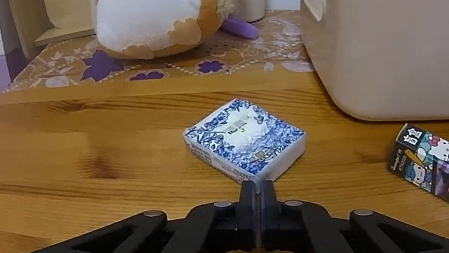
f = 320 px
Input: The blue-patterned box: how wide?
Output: 6.3 cm
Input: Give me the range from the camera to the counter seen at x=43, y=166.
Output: 18.7 cm
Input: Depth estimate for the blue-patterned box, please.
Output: 19.0 cm
